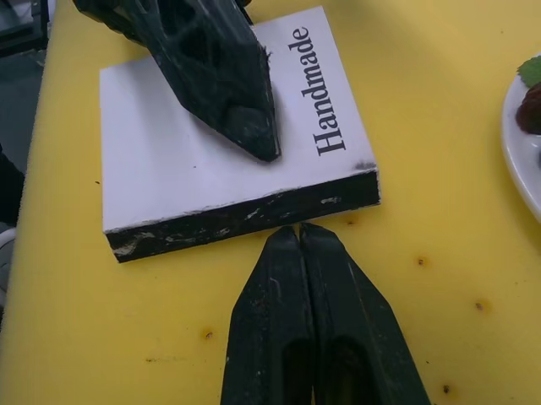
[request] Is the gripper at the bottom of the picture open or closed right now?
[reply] The gripper is closed, with its two fingertips together.
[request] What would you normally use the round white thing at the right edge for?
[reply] It looks like a plate, which is normally used for serving food.
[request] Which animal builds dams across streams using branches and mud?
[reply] A beaver
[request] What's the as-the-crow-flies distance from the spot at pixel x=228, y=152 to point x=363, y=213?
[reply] Somewhere around 1.9 inches.
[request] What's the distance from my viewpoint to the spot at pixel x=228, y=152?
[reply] 4.1 inches, roughly.
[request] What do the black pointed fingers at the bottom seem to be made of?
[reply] They seem to be made of black plastic.
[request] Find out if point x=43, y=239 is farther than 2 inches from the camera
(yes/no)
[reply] yes
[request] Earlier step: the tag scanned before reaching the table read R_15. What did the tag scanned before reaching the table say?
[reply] The tag read R_15.
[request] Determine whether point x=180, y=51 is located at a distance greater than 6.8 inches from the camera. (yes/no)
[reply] no
